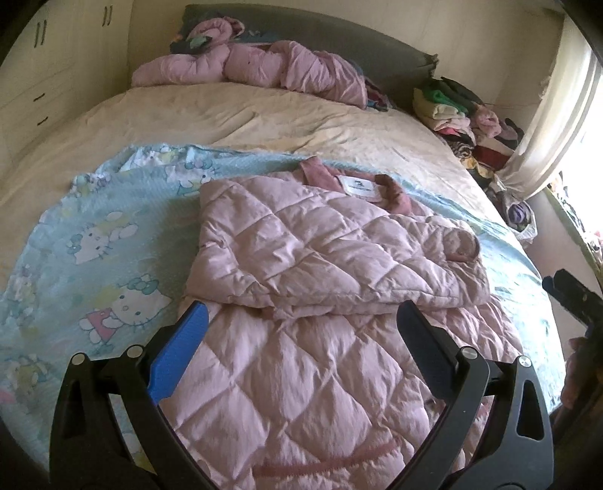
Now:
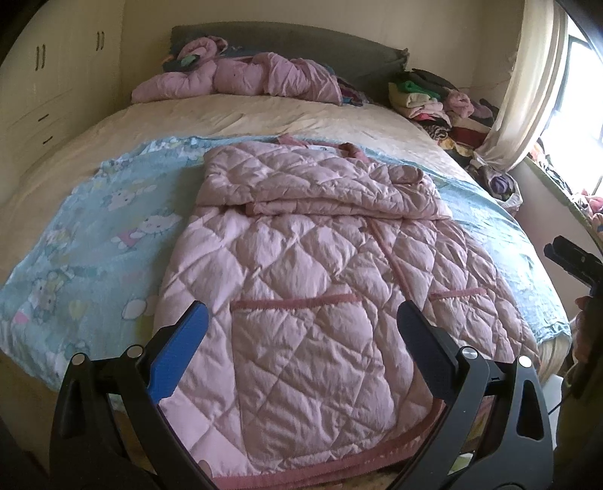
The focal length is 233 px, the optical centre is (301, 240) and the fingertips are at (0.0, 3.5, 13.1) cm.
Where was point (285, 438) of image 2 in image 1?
out of view
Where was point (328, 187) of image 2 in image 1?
[384, 291]
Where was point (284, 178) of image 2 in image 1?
[324, 274]
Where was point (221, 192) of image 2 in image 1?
[225, 289]
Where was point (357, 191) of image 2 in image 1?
[416, 291]
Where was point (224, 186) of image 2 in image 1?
[230, 277]
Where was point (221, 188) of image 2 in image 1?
[225, 280]
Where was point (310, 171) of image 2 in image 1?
[359, 257]
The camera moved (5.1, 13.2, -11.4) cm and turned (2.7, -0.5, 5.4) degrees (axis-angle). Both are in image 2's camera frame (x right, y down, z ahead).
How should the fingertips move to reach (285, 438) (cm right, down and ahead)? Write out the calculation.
Match in image 1: out of view, so can't triangulate
Depth by eye ~ 14.0 cm
Right of the camera ~ -1.3 cm
Down from the camera ~ 16.4 cm
Offset = (right, down, depth) - fingertips = (-1.3, 16.4, 14.0) - (0.0, 3.5, 13.1) = (-1.3, 12.9, 0.9) cm
Is that point where the fingertips would close? no
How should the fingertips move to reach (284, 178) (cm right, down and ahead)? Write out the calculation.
Match in image 1: (324, 274)
Lens distortion: small
Corrected for the turn = (324, 274) rotated by (-2.7, 0.5, -5.4) degrees = (330, 283)
Disparity in y = 283 - 178 = 105 px
Pixels from centre = 283 - 240 = 43 px
Depth = (focal length * move down - pixels from centre * move ahead) / disparity = (233 * 13.2 - 43 * (-11.4)) / 105 = (3075.6 - (-490.2)) / 105 = 3565.8 / 105 = 34.0 cm
Right of the camera ~ -2.5 cm
Down from the camera ~ -9.3 cm
Offset = (right, down, depth) - fingertips = (-2.5, -9.3, 34.0) - (0.0, 3.5, 13.1) = (-2.5, -12.8, 20.9) cm
Is that point where the fingertips would close? no
